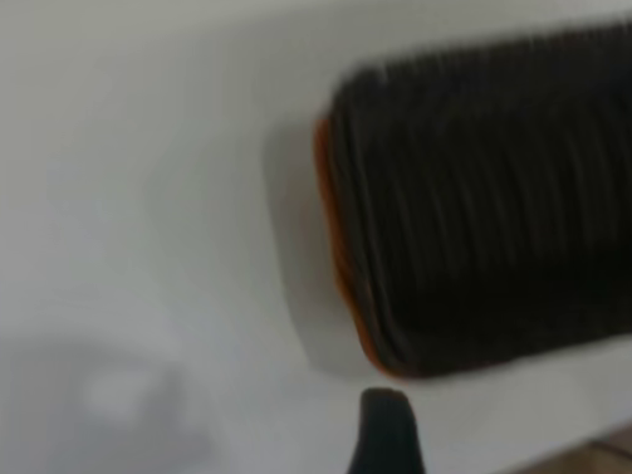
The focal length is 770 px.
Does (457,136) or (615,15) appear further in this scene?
(615,15)

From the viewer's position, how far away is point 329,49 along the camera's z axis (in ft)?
2.034

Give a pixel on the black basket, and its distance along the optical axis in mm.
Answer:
(513, 199), 545 mm

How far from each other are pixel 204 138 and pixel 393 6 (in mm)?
196

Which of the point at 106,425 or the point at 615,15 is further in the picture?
the point at 615,15

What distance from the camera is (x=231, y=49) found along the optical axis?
598 mm

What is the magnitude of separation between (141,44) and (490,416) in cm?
39.1

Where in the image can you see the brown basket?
[489,210]

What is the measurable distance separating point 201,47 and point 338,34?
11.1cm

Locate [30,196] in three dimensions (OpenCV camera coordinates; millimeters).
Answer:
(-200, -28, 539)

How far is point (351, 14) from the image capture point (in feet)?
2.068

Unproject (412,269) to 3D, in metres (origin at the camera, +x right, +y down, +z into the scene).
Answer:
(0.065, 0.022, 0.518)

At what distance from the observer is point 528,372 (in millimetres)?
621

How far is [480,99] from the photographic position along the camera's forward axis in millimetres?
546

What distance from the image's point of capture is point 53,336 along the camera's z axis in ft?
1.731

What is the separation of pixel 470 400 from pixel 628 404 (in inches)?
5.56

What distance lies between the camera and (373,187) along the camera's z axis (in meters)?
0.522

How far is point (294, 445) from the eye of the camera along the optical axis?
1.837 feet
